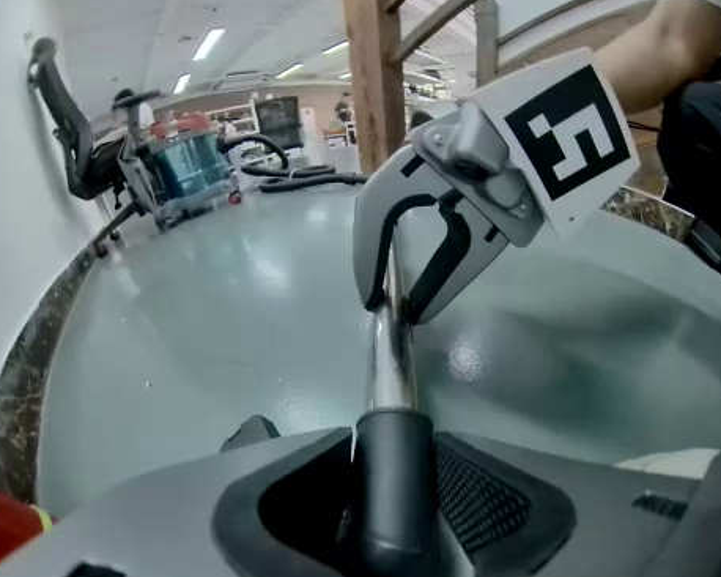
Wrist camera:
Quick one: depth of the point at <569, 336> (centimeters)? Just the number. 20.5
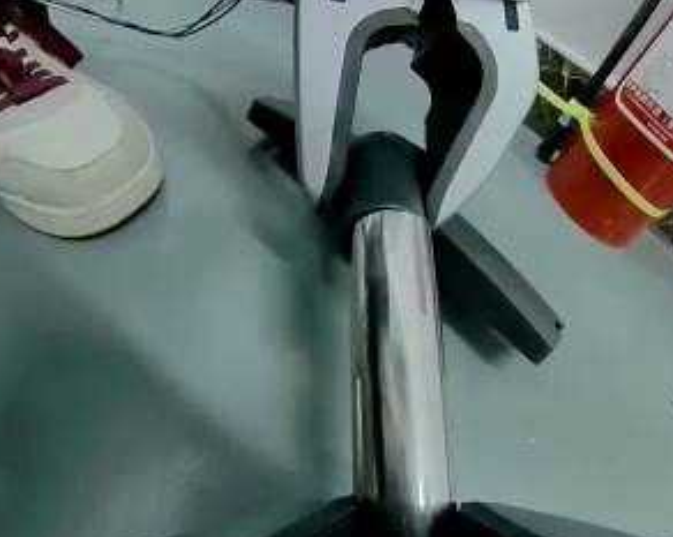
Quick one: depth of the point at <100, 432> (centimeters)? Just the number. 15.2
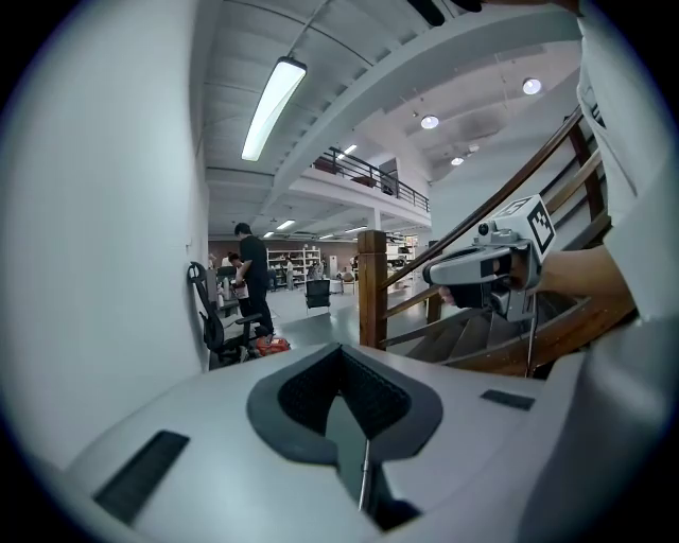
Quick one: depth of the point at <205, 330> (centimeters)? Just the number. 117.1
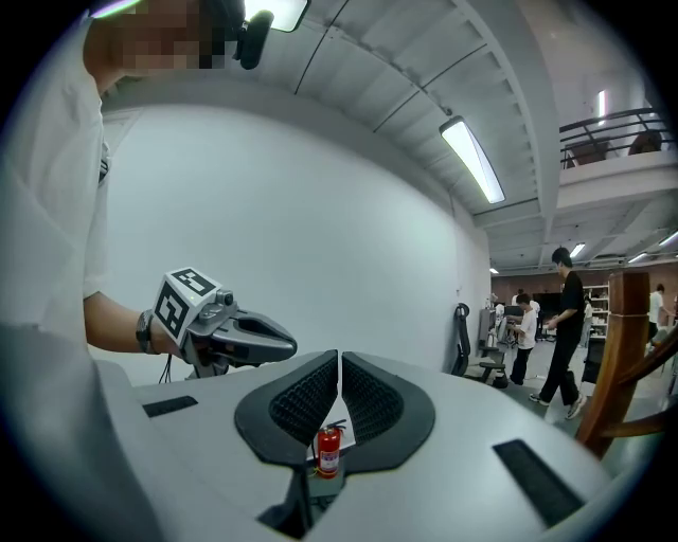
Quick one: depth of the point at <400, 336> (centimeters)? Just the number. 109.1
